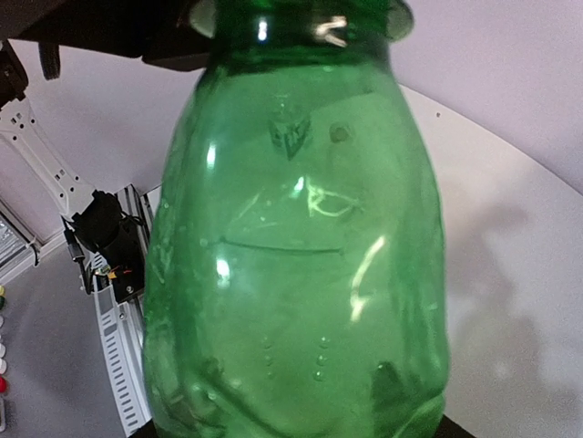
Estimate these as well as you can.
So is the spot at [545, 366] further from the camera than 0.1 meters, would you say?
Yes.
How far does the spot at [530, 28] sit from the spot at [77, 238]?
About 0.856 meters.
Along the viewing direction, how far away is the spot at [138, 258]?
About 0.494 meters.
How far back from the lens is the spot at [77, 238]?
About 0.411 meters.
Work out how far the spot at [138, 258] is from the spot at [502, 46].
About 0.792 meters.
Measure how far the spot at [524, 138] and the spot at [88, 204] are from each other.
About 0.817 meters.
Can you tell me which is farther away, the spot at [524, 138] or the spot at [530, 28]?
The spot at [524, 138].
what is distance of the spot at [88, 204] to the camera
About 0.402 meters.
